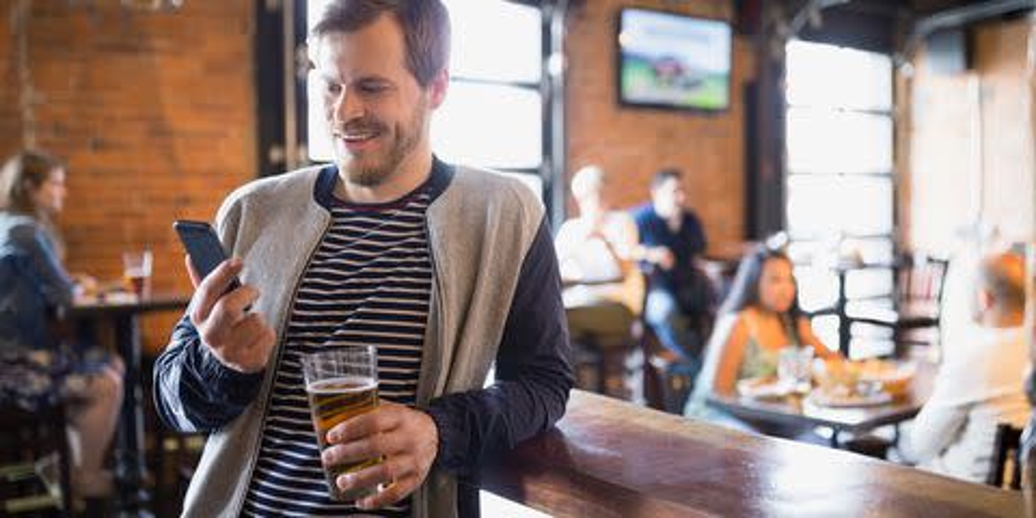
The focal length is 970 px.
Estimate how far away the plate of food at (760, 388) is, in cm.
316.5
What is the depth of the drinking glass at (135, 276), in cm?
382.2
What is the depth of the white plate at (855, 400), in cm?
300.8
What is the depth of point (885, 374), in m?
3.266
